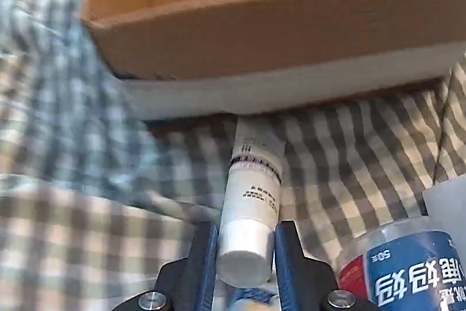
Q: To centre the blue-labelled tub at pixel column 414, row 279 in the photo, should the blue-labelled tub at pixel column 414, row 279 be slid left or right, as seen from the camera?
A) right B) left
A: B
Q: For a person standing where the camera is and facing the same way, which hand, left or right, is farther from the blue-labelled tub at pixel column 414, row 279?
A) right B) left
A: B
